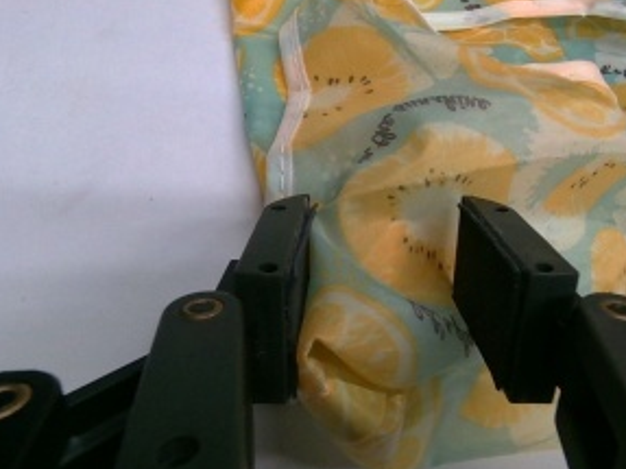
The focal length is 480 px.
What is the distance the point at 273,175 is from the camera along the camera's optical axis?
0.13m

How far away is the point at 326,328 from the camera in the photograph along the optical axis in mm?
87

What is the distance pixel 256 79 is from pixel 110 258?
68mm

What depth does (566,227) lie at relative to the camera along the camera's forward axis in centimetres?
12.0

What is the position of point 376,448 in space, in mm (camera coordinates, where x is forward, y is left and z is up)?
(91, -12, -41)

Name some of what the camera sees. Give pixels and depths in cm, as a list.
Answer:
- cloth [548, 138]: 10.9 cm

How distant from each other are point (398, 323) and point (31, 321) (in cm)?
7.8

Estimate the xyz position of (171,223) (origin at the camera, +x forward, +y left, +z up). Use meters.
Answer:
(0.125, 0.036, 0.003)

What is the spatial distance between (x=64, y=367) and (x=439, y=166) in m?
0.09

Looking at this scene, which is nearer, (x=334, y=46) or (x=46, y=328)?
(x=46, y=328)

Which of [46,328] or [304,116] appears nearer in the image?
[46,328]

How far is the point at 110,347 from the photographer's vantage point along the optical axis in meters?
0.11

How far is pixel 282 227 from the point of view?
0.09m

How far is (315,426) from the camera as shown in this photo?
0.11 m

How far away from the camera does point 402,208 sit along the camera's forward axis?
98 millimetres

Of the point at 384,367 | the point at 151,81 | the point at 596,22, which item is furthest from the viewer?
the point at 596,22

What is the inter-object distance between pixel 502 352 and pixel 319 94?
0.09 meters

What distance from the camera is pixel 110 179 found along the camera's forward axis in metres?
0.12
